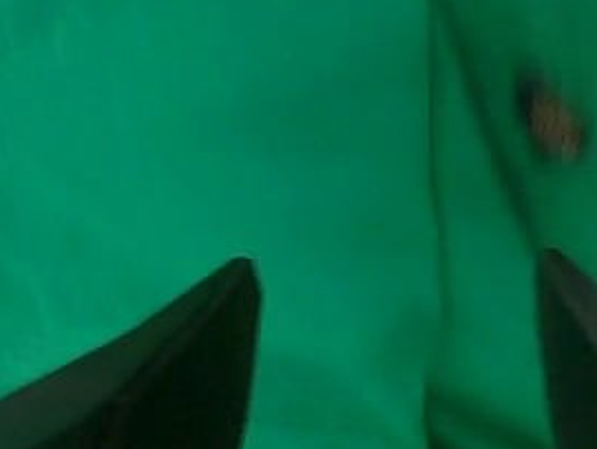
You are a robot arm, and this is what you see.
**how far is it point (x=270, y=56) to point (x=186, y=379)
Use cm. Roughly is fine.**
10

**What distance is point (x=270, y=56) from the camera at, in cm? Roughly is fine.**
20

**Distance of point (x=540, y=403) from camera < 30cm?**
Yes

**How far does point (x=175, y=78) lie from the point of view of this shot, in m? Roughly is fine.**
0.21

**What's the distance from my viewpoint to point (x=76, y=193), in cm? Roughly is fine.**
24

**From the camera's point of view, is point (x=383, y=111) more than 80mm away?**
Yes

